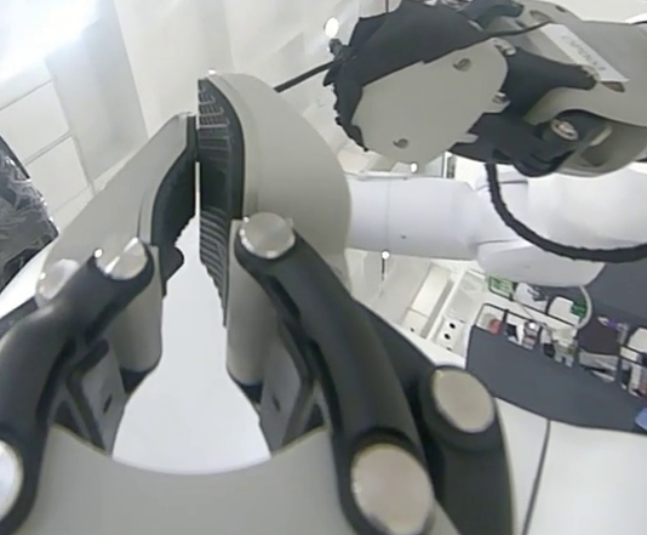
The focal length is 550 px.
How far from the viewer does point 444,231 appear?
600mm

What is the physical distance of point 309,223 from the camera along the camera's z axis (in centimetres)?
9.4

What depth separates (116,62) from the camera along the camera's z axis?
422.7 centimetres

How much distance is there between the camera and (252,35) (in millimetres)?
5257

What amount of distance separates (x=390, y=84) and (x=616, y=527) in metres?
0.267

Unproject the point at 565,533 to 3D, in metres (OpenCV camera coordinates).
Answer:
(0.109, 0.119, 0.350)

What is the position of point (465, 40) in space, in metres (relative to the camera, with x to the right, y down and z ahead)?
(0.044, -0.070, 0.168)

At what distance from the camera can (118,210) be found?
0.310 feet

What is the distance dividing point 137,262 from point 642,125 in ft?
0.611

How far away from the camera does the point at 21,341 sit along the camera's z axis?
2.86 inches

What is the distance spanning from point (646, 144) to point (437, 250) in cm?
40.5

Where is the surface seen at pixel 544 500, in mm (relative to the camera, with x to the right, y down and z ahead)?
(105, 109, 362)

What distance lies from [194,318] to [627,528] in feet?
0.823

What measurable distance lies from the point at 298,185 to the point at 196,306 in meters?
0.337

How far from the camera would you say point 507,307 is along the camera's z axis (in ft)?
16.589

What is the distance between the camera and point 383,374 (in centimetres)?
7.6

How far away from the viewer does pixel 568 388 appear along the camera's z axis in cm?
500.6
